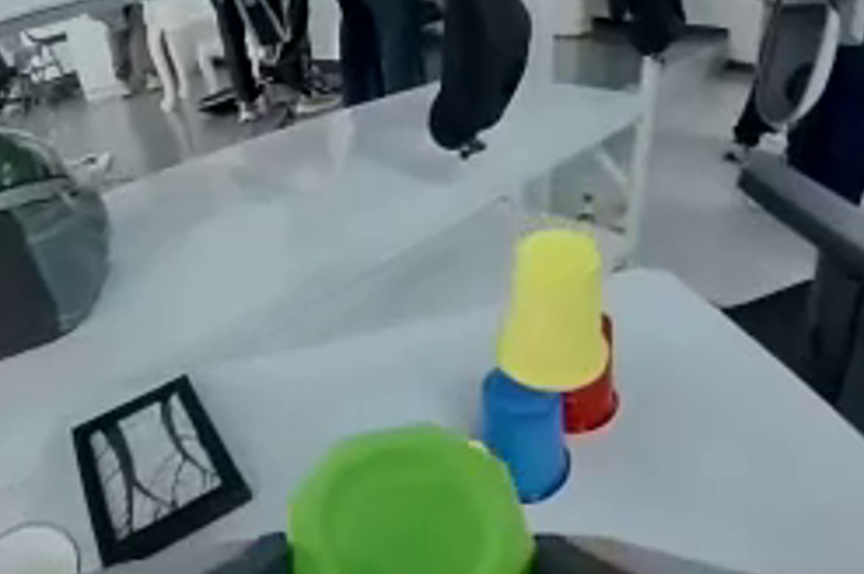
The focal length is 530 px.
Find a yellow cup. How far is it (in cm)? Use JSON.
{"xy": [547, 344], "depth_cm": 30.2}
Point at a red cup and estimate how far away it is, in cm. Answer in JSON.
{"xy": [589, 407], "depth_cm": 36.5}
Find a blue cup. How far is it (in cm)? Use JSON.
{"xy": [526, 432], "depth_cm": 30.8}
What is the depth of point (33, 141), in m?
0.533
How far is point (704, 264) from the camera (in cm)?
173.6
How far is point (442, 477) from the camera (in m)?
0.097
